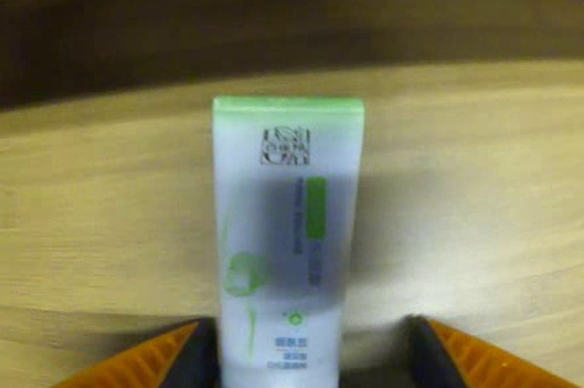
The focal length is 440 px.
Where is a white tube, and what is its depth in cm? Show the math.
Position in the image: (269, 295)
Opposite edges: (220, 283), (345, 283)
Apparent span = 345 - 220 = 125 px
Actual span ≈ 3.5 cm
Distance from the camera = focal length × actual span / apparent span = 440 × 3.5 / 125 = 12.3 cm
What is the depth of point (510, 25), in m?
0.172
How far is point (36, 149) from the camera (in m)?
0.159
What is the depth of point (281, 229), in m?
0.113
